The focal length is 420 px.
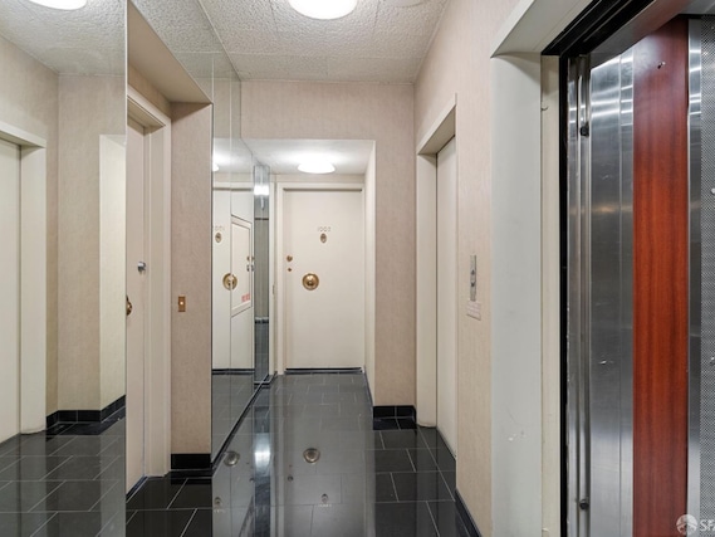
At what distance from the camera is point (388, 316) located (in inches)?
130

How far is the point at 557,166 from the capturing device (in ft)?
4.71

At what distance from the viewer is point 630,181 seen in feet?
4.44

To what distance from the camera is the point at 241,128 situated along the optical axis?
324 cm

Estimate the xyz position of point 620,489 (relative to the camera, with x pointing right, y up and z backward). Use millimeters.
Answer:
(848, -714, -1357)

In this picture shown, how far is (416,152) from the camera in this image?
3.17 m

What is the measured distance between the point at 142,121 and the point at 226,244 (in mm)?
858

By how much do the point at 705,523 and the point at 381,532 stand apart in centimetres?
123

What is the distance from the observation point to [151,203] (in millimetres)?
2374

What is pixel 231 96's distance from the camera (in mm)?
2949

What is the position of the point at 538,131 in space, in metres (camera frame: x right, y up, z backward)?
(0.62, 0.47, -1.45)

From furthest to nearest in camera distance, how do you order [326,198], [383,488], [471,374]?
1. [326,198]
2. [383,488]
3. [471,374]

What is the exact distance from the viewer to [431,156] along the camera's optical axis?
3.13 m

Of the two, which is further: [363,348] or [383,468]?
[363,348]

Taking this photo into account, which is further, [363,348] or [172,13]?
[363,348]

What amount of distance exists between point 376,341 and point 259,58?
2.19 metres

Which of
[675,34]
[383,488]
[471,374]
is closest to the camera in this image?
[675,34]

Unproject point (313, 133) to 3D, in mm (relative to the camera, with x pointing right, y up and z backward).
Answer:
(-339, 1036, -3252)

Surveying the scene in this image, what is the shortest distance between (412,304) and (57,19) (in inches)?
104

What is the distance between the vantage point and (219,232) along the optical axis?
2.64m

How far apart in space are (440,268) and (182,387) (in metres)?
1.87

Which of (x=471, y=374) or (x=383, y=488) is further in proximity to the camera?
(x=383, y=488)

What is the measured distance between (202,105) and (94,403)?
175cm
